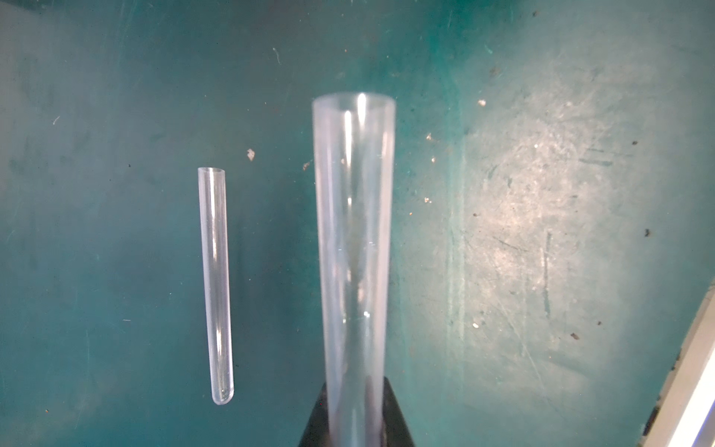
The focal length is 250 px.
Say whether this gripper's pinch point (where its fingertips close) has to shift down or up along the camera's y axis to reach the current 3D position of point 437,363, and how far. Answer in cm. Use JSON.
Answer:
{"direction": "down", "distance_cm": 1.9}

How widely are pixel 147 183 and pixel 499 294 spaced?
0.240 m

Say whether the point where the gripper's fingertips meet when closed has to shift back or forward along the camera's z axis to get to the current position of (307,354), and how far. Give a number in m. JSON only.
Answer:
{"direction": "forward", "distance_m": 0.071}

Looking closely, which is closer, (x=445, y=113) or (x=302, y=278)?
(x=445, y=113)

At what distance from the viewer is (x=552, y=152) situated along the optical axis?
13.1 cm

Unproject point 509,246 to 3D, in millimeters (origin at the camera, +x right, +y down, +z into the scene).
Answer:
(87, 3, 139)

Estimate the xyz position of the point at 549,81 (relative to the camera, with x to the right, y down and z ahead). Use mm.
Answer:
(100, -76, 128)

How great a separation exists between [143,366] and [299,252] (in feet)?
0.507

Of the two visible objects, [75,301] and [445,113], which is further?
[75,301]

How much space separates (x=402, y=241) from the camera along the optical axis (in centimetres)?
14.9

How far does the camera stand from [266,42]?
152 mm

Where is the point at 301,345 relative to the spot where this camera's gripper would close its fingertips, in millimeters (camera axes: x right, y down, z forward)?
(-35, 14, 71)

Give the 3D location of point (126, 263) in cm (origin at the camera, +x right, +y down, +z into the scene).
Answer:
(-16.9, 1.6, 18.6)

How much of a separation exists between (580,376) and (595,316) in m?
0.033

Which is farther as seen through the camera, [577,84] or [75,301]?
[75,301]

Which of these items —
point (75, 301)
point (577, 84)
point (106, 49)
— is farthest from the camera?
point (75, 301)

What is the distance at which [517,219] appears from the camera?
0.137 metres

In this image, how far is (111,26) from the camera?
6.67 inches

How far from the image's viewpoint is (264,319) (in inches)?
6.67

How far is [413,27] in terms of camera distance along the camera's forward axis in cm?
13.7

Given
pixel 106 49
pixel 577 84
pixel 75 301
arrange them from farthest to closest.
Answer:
pixel 75 301 > pixel 106 49 > pixel 577 84

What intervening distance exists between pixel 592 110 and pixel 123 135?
28.7 cm

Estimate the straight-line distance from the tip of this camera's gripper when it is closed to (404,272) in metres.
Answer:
0.071

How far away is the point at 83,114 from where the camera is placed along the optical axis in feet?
0.591

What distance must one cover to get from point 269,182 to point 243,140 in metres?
0.030

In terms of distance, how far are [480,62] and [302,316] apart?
172mm

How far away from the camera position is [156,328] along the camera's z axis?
0.187m
